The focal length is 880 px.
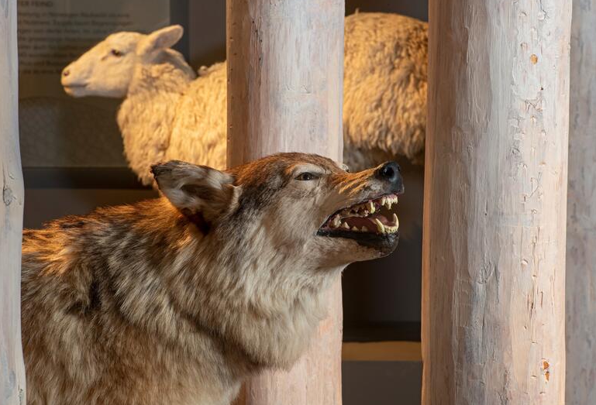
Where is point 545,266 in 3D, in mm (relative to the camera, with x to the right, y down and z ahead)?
(855, 222, 3035)

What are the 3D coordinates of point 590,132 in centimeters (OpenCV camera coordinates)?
(125, -30, 374)

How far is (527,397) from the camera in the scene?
3.04 meters

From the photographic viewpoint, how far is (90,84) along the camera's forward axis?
4.88 metres

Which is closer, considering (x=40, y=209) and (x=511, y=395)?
(x=511, y=395)

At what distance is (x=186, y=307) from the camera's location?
2669 mm

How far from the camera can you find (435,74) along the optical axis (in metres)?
3.20

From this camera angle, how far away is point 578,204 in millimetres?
3759

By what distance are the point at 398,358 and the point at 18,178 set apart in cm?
306

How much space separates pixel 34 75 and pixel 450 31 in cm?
287

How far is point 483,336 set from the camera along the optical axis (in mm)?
3054

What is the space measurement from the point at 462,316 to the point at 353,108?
5.90 feet

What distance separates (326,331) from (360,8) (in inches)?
94.7

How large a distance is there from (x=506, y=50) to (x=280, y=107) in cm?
83

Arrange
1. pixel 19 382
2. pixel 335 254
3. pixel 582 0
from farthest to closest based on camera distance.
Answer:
pixel 582 0 → pixel 335 254 → pixel 19 382

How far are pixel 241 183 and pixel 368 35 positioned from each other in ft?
7.22

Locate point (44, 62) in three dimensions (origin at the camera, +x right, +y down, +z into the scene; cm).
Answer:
(-146, -81, 506)

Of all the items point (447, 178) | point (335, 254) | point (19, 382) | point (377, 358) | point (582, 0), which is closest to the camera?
point (19, 382)

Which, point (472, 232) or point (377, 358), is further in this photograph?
point (377, 358)

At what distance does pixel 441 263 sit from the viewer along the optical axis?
3164 millimetres

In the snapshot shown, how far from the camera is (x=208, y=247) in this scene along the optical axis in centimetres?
266

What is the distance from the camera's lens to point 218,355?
107 inches

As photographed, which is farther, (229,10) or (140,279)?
(229,10)
